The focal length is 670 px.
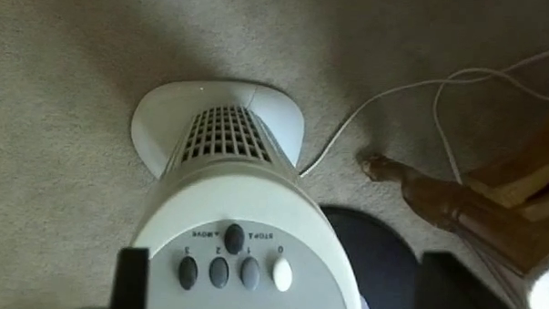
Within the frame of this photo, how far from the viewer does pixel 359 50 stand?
1.11 meters

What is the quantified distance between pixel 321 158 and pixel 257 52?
201mm

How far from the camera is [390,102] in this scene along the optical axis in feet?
3.68

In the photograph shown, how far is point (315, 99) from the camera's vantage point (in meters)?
1.11

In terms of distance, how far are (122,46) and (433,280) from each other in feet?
3.17

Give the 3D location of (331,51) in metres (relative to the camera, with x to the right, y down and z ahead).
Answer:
(0.085, -0.160, 1.101)

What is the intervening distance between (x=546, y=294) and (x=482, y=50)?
0.60 m

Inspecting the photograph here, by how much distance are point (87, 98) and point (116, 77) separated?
5.9cm

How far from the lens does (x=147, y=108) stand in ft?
3.53

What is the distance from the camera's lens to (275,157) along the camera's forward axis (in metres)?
0.51

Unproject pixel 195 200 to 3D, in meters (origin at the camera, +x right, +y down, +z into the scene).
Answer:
(-0.045, 0.026, 0.379)

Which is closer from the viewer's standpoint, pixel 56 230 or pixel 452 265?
pixel 452 265

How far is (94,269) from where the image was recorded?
111.7cm

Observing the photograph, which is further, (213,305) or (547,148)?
(547,148)

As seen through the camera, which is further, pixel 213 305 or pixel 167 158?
pixel 167 158

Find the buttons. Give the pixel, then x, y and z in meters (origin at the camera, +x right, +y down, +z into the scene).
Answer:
(249, 273), at (-0.014, 0.067, 0.377)

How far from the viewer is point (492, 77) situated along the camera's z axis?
44.64 inches

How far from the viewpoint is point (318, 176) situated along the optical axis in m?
1.13
